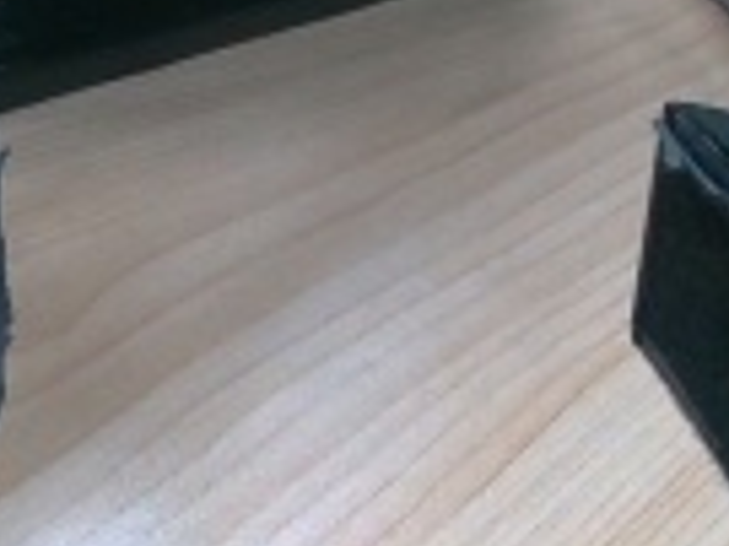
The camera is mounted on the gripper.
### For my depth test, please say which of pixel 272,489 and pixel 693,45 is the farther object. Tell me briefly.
Probably pixel 693,45.

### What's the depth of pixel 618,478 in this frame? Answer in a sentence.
The camera is 25.5 centimeters from pixel 618,478.

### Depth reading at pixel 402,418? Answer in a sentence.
It's roughly 23.9 centimeters from the lens.

